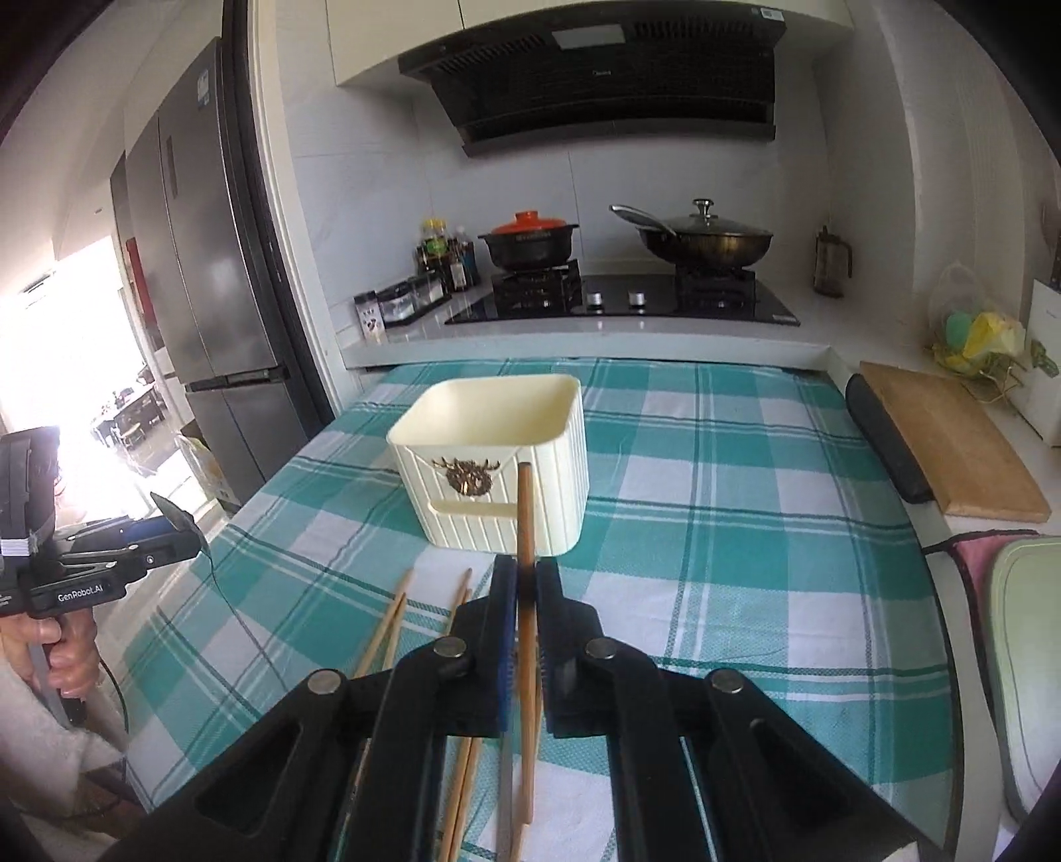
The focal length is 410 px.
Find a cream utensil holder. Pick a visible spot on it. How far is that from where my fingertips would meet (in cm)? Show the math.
Where the fingertips would meet: at (526, 570), depth ~ 12.9 cm
Cream utensil holder: at (455, 432), depth ~ 43.5 cm
Ahead = object depth - fingertip depth = 43.5 - 12.9 = 30.6 cm
Right of the fingertips ~ -7.4 cm
Down from the fingertips ~ -6.4 cm
Distance = sqrt(ahead**2 + right**2 + down**2) = sqrt(30.6**2 + (-7.4)**2 + (-6.4)**2) = 32.1 cm
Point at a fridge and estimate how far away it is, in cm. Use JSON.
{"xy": [230, 330], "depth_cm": 90.6}
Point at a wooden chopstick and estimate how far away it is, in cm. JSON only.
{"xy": [403, 585], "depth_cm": 36.6}
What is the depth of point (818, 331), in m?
0.587
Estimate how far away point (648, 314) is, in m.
0.733
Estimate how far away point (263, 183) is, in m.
0.594
